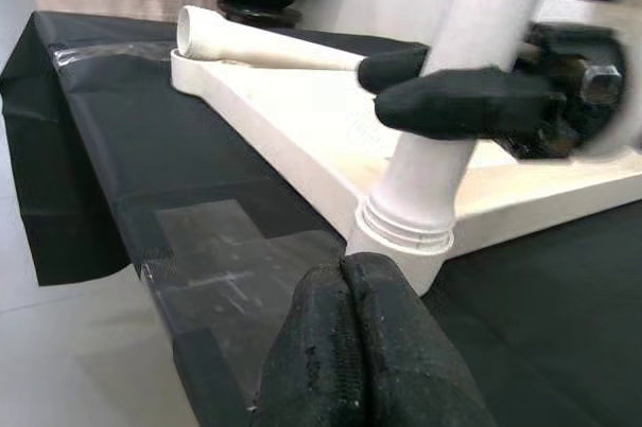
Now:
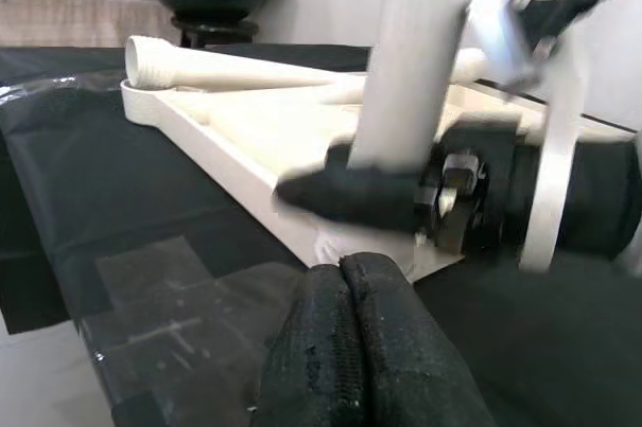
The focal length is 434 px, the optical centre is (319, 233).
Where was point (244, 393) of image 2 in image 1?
hidden
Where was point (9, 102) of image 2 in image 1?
[70, 63]
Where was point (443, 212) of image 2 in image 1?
moved
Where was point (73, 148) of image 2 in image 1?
[131, 110]
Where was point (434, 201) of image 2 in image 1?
moved
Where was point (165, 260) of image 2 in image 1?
[218, 217]
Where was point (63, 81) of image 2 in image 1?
[120, 47]
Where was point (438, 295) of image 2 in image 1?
[477, 276]
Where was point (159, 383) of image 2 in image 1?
[216, 323]
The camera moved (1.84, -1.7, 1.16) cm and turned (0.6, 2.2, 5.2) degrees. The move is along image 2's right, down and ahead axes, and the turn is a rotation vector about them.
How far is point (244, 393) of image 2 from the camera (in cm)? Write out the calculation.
Match in image 1: hidden, so can't triangulate
Depth by eye ≈ 19.2 cm
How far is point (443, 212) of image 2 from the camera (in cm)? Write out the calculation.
Match in image 1: it moved, so can't triangulate
Depth by eye ≈ 18.0 cm
